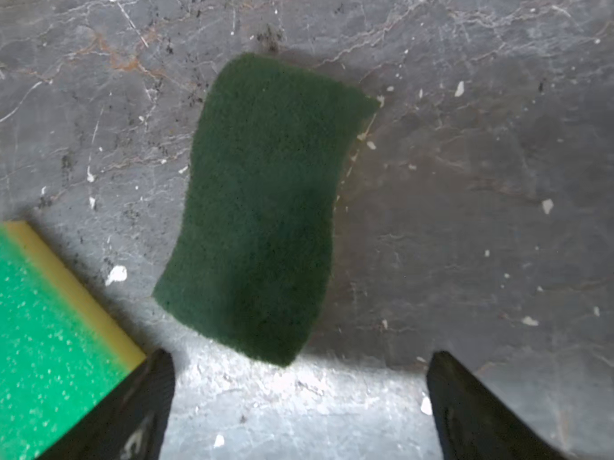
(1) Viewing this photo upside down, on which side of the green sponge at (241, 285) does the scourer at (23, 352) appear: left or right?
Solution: Right
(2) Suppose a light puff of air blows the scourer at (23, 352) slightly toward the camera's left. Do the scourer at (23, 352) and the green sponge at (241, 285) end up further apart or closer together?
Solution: Further apart
